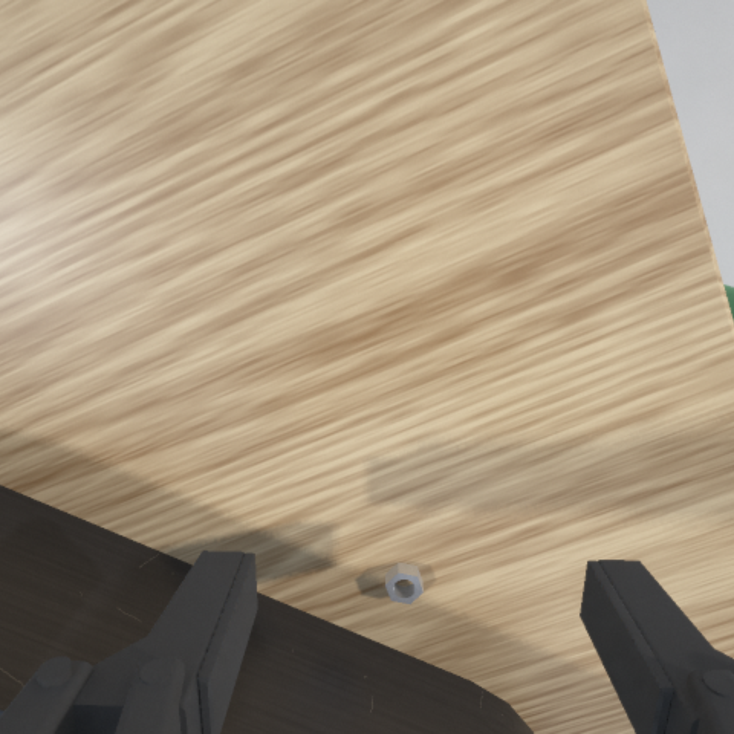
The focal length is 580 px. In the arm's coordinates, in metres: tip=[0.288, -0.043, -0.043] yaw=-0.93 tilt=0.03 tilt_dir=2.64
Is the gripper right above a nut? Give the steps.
Nut: at (404, 591)
Spot straight below the gripper: (414, 489)
Error right in the picture ≈ -0.002 m
Error up in the picture ≈ -0.031 m
Picture right, in the arm's axes = (cos(yaw), sin(yaw)) = (cos(-0.93), sin(-0.93)) = (0.598, -0.802)
Picture up, in the arm's axes = (-sin(yaw), cos(yaw)) = (0.802, 0.598)
Move = error right × picture right + error up × picture up = -0.002 × (0.598, -0.802) + (-0.031) × (0.802, 0.598) = (-0.026, -0.017) m
New position = tip + move = (0.288, -0.043) + (-0.026, -0.017) = (0.262, -0.060) m
Distance to move = √((-0.026)² + (-0.017)²) = 0.031 m
Lined up (within 0.02 m)? 0.031 ≥ 0.02, so no
